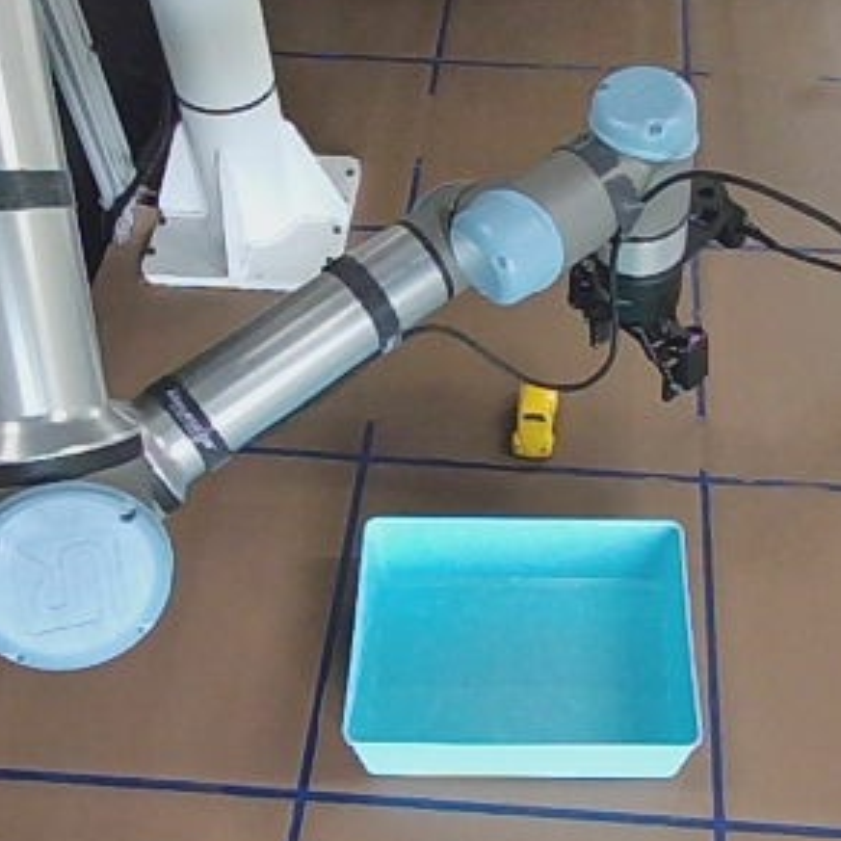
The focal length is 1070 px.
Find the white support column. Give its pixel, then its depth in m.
(244, 200), 1.371 m
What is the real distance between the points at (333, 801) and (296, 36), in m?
1.297
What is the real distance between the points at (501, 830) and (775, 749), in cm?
28.2
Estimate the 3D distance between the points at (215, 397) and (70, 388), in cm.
17.2
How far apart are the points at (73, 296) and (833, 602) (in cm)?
83.6
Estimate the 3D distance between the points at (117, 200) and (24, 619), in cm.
99.0
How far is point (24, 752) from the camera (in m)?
1.048
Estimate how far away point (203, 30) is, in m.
1.193
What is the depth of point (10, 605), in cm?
59.7
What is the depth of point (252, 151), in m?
1.331
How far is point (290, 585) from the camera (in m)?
1.155
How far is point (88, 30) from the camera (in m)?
1.270
